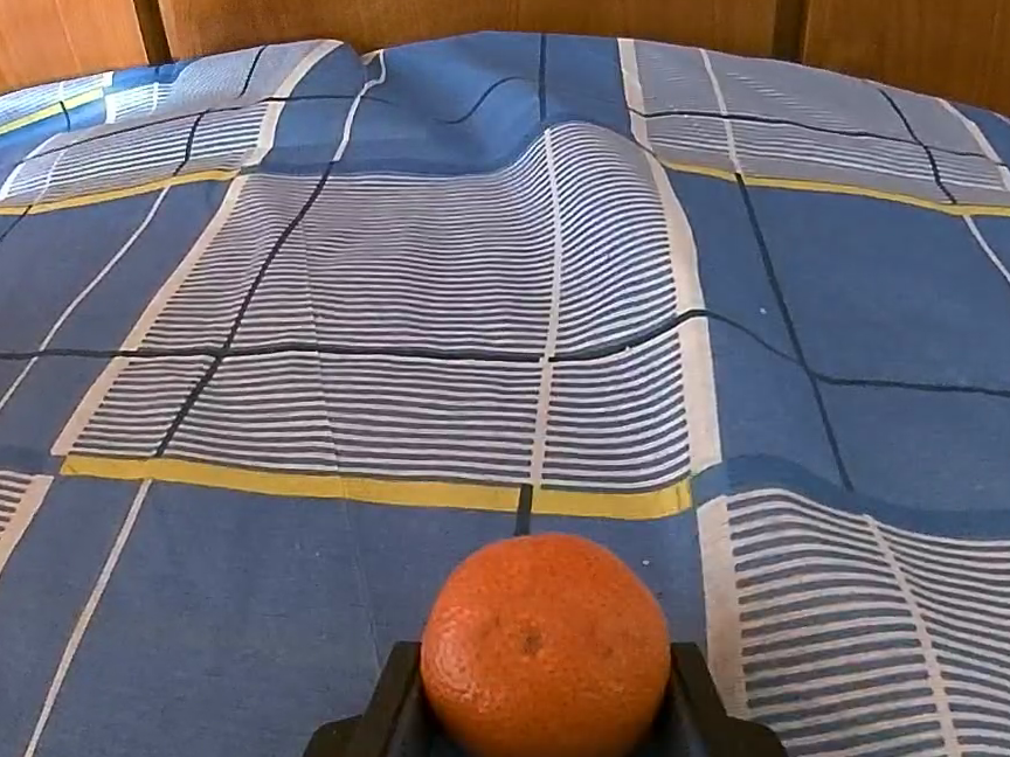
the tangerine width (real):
38 millimetres
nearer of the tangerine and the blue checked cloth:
the tangerine
